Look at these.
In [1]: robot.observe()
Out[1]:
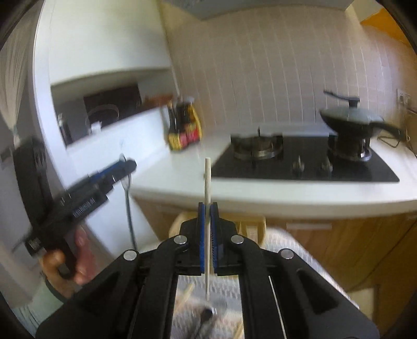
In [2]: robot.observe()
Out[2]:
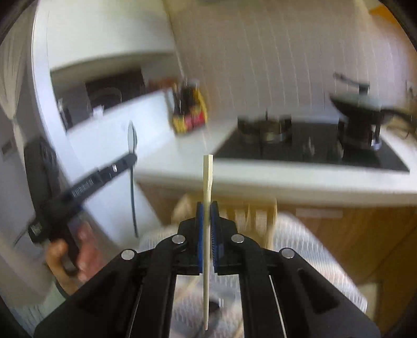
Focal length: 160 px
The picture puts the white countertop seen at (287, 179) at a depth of 34.9 centimeters.
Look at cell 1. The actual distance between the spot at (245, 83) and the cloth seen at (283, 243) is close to 77.8 centimeters.
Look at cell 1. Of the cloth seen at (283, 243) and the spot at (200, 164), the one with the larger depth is the spot at (200, 164).
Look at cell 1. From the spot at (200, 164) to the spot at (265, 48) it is 69.0 centimeters.
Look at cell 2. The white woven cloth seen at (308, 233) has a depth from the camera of 31.1 centimeters.
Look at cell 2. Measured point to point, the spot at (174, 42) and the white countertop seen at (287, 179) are 99.4 centimeters apart.
